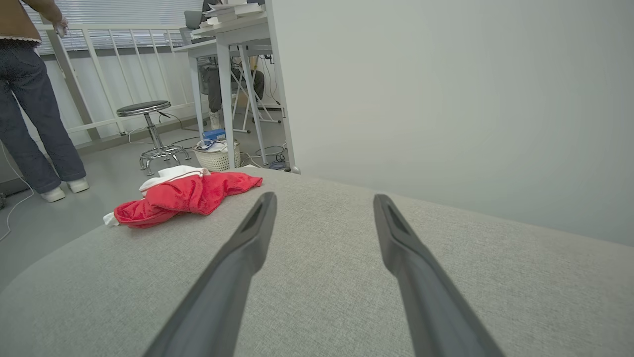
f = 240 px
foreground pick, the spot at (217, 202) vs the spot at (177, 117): The spot at (217, 202)
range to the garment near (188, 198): 389 mm
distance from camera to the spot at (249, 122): 2701 mm
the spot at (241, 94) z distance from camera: 2574 mm
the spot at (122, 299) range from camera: 279 mm
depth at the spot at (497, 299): 224 mm
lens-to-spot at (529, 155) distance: 477 mm
